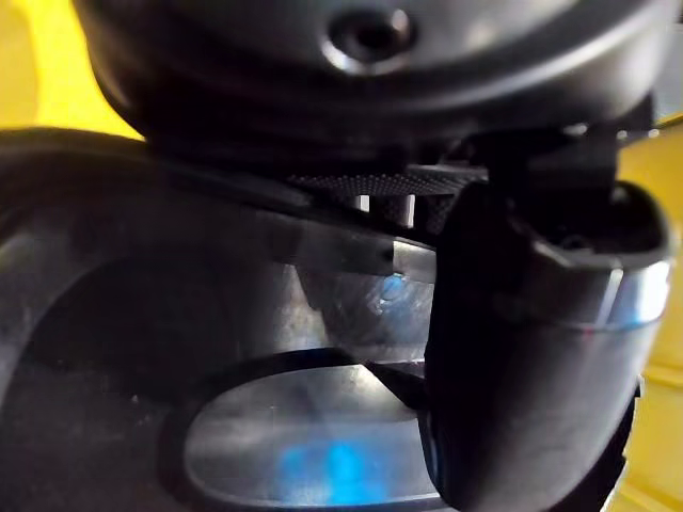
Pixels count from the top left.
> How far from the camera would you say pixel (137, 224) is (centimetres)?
7.7 cm.
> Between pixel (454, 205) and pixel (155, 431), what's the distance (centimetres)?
11.0 cm.
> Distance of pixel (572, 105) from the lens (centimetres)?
4.8 cm.
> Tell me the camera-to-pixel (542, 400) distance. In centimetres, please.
5.4 cm.
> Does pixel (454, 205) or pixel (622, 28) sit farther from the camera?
Pixel (454, 205).
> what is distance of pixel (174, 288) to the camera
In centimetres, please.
8.4 cm.
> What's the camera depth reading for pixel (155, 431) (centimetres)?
10.0 cm.
